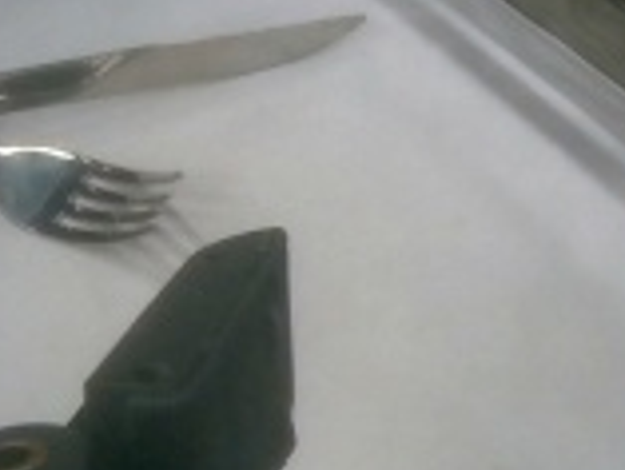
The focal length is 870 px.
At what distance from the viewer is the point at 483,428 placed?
180mm

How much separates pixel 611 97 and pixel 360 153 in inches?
2.55

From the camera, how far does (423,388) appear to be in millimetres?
188

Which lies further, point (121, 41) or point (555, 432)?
point (121, 41)

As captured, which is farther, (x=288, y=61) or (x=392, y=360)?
(x=288, y=61)

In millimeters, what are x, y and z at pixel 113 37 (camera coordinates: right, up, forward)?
(-56, 57, 262)

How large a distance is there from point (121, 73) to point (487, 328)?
130mm

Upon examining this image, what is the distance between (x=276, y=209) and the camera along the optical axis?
0.22m

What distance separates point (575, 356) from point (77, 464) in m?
0.14

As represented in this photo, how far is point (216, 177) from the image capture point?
22.9 centimetres

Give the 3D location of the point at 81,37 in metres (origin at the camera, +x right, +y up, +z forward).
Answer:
(-0.066, 0.058, 0.265)

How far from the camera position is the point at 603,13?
0.630 feet

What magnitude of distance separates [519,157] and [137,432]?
15.7 centimetres

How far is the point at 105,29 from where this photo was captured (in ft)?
0.87

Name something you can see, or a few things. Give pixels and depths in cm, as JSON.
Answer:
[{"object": "knife", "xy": [141, 65], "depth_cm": 25.4}]

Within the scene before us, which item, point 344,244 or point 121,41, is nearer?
point 344,244

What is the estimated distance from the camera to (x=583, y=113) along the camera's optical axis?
20.9 centimetres

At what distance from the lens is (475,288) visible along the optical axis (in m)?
0.20
